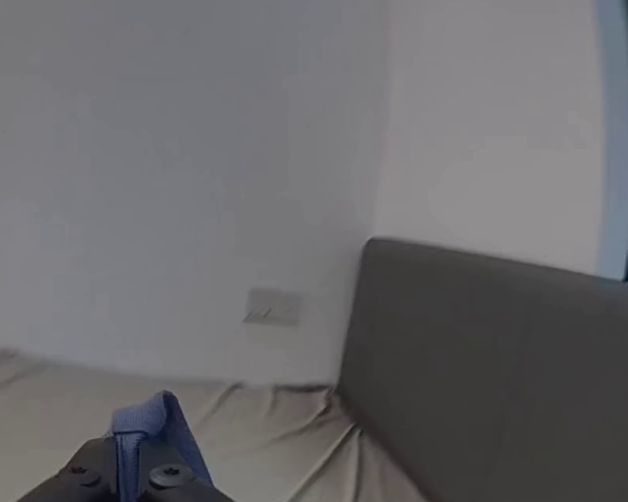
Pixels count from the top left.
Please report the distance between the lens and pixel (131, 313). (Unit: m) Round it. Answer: The depth of pixel (131, 313) is 1.23m.
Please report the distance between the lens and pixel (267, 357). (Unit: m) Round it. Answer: The depth of pixel (267, 357) is 1.38m.
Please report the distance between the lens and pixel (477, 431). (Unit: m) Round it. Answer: The depth of pixel (477, 431) is 0.78m.
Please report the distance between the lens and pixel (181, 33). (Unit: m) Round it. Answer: The depth of pixel (181, 33) is 1.21m.
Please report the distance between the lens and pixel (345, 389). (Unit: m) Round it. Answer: The depth of pixel (345, 389) is 1.34m.
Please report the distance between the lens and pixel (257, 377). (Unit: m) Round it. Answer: The depth of pixel (257, 377) is 1.38m.
